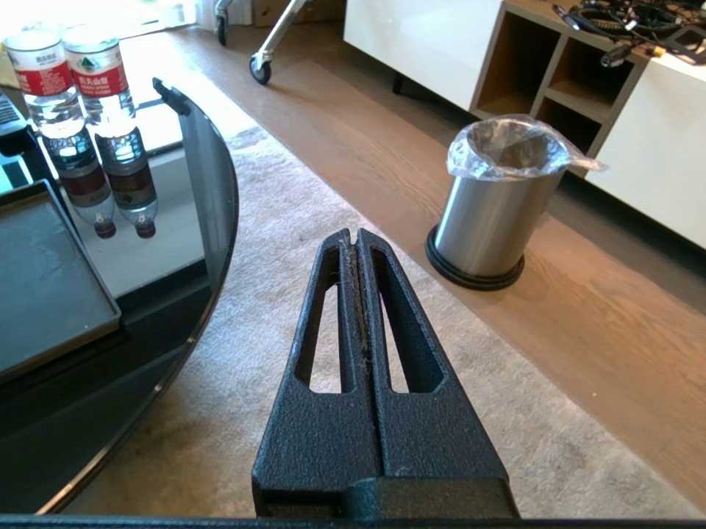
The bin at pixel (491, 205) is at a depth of 97.2 cm.
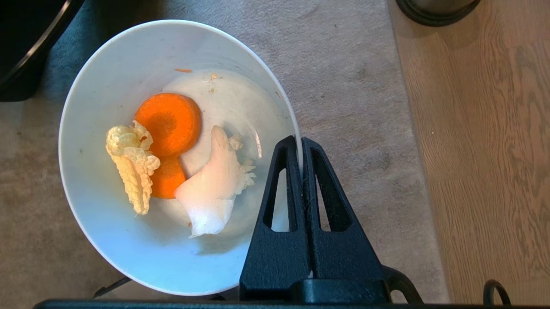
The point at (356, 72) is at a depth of 74.3 cm.
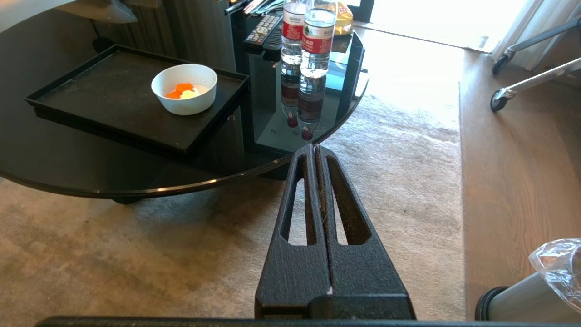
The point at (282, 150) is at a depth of 51.4 cm.
